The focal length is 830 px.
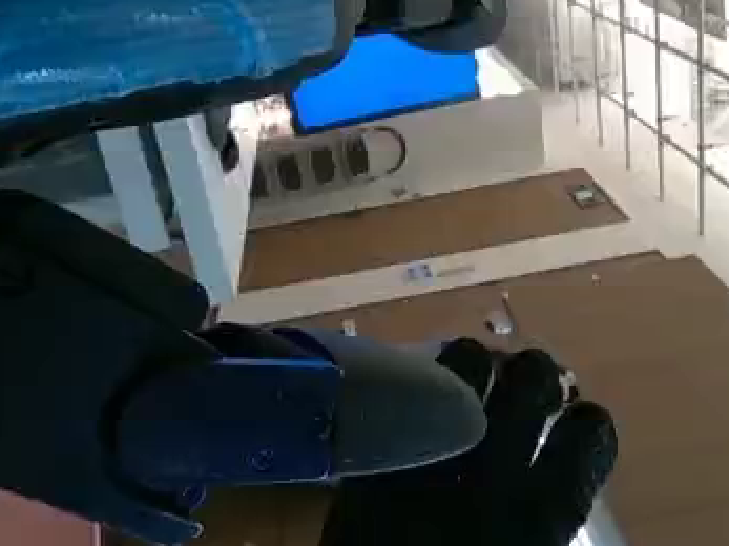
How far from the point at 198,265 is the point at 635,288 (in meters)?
2.78

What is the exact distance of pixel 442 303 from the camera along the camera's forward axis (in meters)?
3.75

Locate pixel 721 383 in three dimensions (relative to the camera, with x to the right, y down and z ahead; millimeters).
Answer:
(1281, 393, 2988)

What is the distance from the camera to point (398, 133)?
15.907 ft

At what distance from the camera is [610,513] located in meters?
2.53

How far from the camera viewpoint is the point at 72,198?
1252 millimetres

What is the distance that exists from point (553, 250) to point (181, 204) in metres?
3.07

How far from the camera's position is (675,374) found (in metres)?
3.06

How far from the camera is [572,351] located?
3.29 metres

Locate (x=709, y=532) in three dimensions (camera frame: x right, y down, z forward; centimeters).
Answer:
(98.8, 74.2, 241.0)

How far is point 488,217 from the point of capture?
4476 mm

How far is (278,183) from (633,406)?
104.46 inches

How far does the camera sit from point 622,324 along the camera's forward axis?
339.9 centimetres

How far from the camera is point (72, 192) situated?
125.1cm

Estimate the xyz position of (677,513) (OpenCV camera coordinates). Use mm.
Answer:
(928, 711, 2489)
